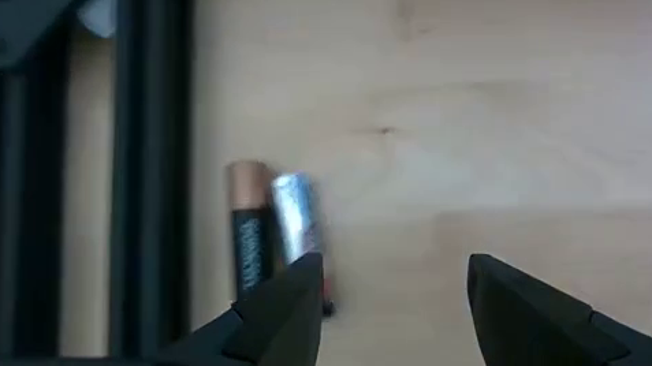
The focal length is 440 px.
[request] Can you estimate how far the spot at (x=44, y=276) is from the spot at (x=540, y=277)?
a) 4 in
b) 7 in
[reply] b) 7 in
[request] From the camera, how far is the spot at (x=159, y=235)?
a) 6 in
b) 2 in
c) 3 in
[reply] a) 6 in
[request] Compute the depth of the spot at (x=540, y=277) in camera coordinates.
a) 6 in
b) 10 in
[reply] a) 6 in
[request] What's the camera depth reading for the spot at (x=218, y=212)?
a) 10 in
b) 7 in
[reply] b) 7 in
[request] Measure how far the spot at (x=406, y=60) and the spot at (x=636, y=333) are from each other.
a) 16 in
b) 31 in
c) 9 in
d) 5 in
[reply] d) 5 in
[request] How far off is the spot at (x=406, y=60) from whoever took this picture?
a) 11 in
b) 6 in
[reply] b) 6 in
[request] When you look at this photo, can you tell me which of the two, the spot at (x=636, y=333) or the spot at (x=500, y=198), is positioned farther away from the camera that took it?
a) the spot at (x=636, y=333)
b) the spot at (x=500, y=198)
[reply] b) the spot at (x=500, y=198)
